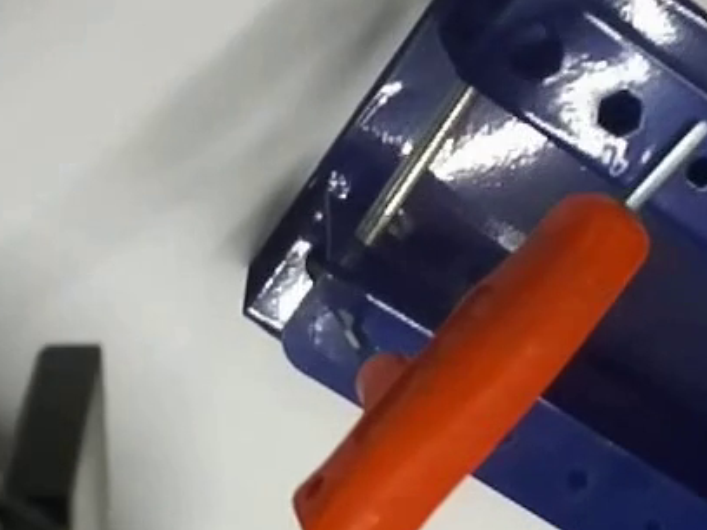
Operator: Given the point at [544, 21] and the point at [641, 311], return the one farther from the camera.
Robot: point at [641, 311]
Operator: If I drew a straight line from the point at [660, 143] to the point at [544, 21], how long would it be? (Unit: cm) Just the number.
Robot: 3.6
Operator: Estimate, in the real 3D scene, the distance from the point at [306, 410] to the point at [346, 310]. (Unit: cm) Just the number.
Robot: 5.4
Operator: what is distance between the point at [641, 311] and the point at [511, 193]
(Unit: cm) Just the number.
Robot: 5.4
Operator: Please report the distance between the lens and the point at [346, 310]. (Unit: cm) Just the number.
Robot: 34.2
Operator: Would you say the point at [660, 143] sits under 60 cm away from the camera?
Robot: yes
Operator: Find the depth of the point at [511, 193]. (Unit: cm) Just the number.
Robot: 34.9
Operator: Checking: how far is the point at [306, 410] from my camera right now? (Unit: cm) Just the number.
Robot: 38.3
